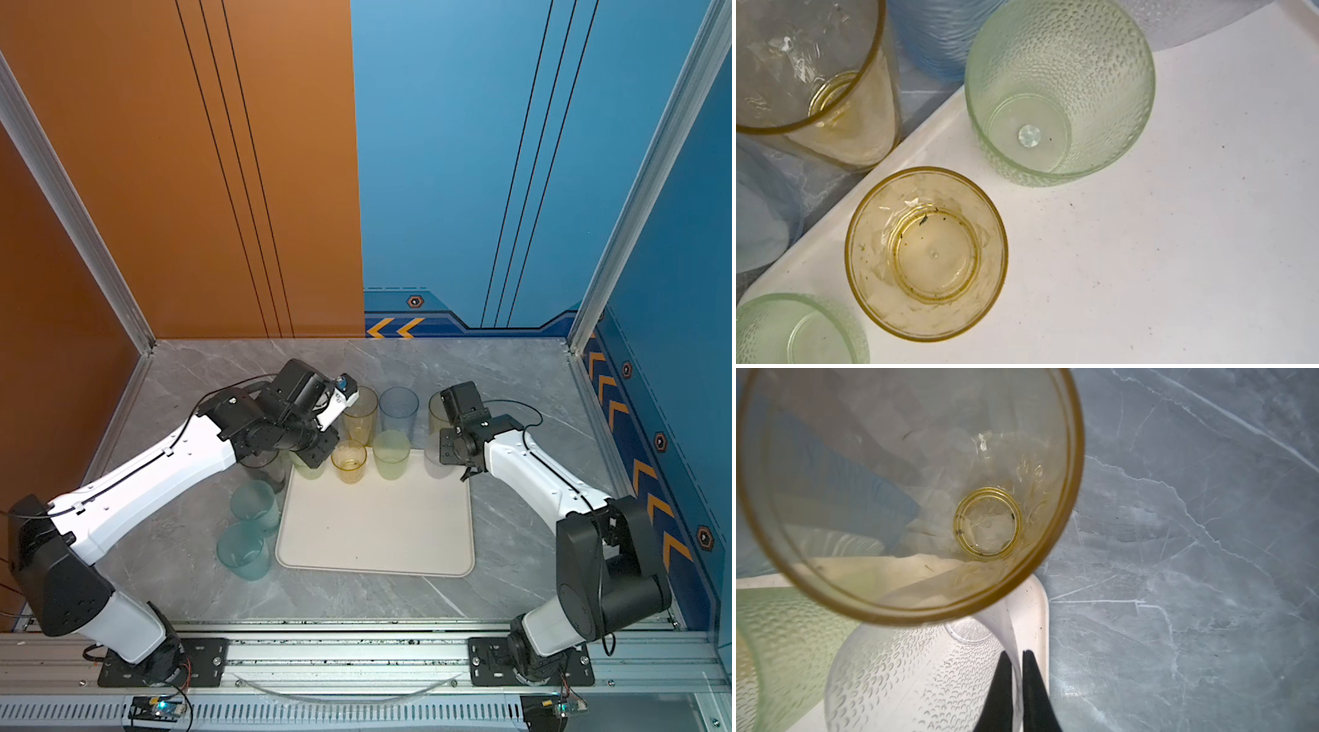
> Can you see whether point (804, 234) or point (1302, 47) is farther from the camera? Answer in a sentence.
I'd go with point (1302, 47).
> Can you see whether point (1089, 4) or the short yellow tumbler at (926, 253) is farther from the camera? Answer in a sentence.
I'd go with the short yellow tumbler at (926, 253).
> What's the camera depth reading for point (916, 152)? Tell me briefly.
Roughly 11.6 inches from the viewpoint.
